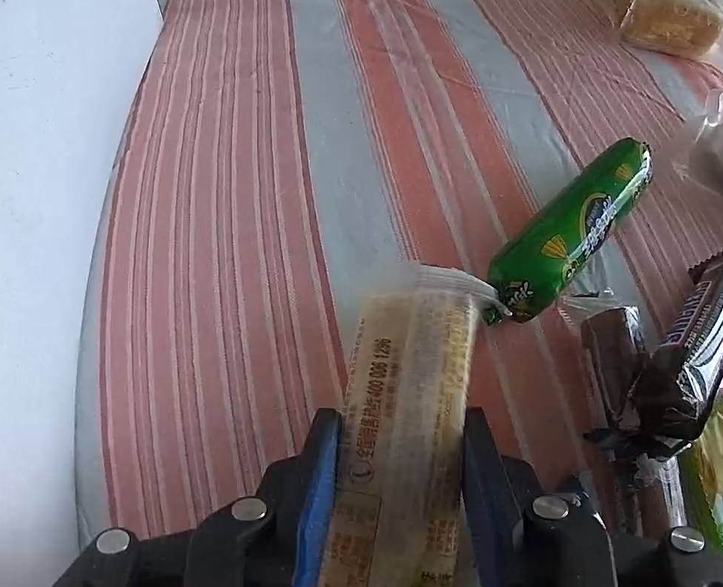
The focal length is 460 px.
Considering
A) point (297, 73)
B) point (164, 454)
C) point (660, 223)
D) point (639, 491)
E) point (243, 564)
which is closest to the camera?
point (243, 564)

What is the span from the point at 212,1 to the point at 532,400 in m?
0.284

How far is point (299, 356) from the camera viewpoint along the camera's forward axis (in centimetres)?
13.7

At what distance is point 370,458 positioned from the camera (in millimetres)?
107

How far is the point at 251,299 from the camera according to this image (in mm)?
146

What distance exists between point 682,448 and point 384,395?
79 millimetres

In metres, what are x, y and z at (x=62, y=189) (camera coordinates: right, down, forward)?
(-0.107, -0.037, 0.135)

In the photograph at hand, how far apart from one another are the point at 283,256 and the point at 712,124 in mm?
211

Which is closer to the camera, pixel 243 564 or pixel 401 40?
pixel 243 564

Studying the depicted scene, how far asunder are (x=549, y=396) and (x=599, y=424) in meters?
0.019

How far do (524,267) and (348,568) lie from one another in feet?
0.309

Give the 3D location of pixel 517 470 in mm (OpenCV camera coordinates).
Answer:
(33, 38, 89)

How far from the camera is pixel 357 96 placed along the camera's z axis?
0.186 meters

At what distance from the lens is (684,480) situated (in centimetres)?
10.5

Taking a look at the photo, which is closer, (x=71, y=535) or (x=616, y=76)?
(x=71, y=535)

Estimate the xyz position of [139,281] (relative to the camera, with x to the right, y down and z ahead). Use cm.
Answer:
(-8.0, -0.4, 15.1)

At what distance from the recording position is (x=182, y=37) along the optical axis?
21.9 cm

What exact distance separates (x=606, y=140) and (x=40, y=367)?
23.3cm

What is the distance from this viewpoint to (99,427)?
0.128 metres

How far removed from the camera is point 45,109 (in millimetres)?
121

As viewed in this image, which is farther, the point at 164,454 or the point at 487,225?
the point at 487,225

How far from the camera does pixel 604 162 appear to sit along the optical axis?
0.142m

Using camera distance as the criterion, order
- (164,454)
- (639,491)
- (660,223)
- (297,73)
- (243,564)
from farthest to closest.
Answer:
1. (297,73)
2. (660,223)
3. (164,454)
4. (639,491)
5. (243,564)
